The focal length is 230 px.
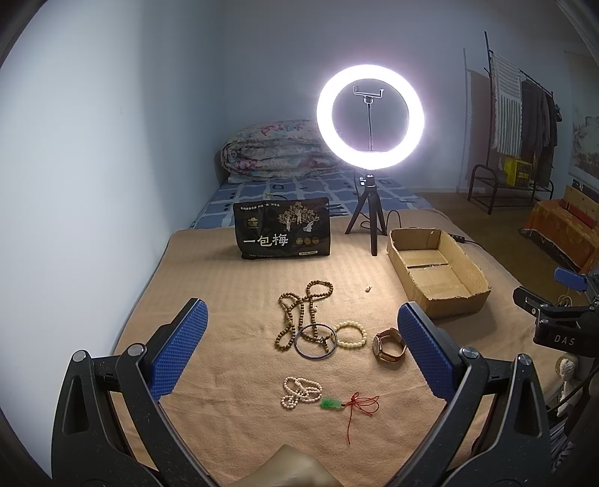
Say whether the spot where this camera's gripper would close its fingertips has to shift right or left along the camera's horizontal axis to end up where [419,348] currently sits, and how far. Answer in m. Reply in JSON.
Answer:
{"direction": "right", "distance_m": 0.051}

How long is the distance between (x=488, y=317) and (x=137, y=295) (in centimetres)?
80.1

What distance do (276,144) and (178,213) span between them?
0.698 m

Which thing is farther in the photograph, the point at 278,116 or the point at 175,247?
the point at 278,116

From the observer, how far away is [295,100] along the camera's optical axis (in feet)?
4.846

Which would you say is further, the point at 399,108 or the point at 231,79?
the point at 231,79

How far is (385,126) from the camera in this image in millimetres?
484

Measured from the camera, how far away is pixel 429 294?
41.5 centimetres

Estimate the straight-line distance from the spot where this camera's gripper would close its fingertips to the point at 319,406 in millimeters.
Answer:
242

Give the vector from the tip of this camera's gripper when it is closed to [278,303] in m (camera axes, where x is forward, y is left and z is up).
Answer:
(0.315, 0.043, -0.098)

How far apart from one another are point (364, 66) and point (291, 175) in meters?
0.919

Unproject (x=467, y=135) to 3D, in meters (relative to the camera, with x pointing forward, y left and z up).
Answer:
(1.669, -1.650, 0.996)

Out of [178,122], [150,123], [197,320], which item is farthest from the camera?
[178,122]

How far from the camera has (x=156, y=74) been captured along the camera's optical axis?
0.493 meters

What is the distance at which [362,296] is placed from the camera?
448 mm

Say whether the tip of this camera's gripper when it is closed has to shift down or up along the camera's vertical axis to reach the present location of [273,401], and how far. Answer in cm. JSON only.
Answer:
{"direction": "down", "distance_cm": 20.2}

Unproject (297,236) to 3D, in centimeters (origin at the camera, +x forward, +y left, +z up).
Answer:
(56.8, 0.6, -0.1)

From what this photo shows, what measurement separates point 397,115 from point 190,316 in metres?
0.572

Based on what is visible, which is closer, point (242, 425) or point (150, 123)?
point (242, 425)

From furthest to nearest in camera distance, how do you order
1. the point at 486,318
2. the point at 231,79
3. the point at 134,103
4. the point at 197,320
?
the point at 231,79 → the point at 134,103 → the point at 486,318 → the point at 197,320

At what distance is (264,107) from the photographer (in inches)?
58.34

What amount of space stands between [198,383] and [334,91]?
2.063 feet

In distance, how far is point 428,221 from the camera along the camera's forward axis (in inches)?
28.77

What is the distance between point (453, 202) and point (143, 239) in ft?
7.233

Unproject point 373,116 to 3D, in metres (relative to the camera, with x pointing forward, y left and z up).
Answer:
(0.478, -0.174, 0.285)

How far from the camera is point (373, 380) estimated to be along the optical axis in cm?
28.5

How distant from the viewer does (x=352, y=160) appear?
52.8 cm
